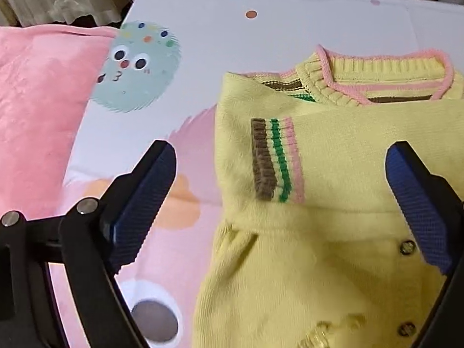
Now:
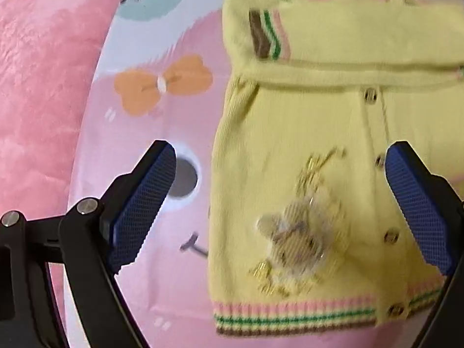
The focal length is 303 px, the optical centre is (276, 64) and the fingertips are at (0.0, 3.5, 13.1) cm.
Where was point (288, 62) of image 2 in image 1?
[300, 203]
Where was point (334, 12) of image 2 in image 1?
[371, 121]
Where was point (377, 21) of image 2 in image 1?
[428, 132]
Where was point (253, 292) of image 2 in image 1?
out of view
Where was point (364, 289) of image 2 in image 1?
out of view
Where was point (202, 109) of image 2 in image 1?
[185, 250]
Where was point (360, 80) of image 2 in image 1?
[396, 228]
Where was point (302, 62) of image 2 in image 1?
[319, 203]
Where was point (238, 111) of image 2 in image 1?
[228, 266]
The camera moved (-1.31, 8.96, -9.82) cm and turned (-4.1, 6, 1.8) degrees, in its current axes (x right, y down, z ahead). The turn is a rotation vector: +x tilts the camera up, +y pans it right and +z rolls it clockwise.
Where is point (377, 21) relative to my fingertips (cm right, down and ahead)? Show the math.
In image 1: (428, 132)
Lens distortion: too large to triangulate
Depth by eye: about 34.3 cm
Right of the camera: about 11.9 cm
Down from the camera: about -5.2 cm
From the fingertips = (right, down, depth) - fingertips = (11.9, -5.2, 34.3) - (0.0, 3.5, 13.1) = (11.9, -8.7, 21.2) cm
Is that point where the fingertips would close? no
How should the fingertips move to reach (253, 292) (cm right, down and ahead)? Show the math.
In image 1: out of view, so can't triangulate
Depth by eye: about 20.1 cm
Right of the camera: about -2.0 cm
Down from the camera: about 19.2 cm
From the fingertips = (right, down, depth) - fingertips = (-2.0, 19.2, 20.1) - (0.0, 3.5, 13.1) = (-2.0, 15.7, 7.0) cm
Is that point where the fingertips would close? no
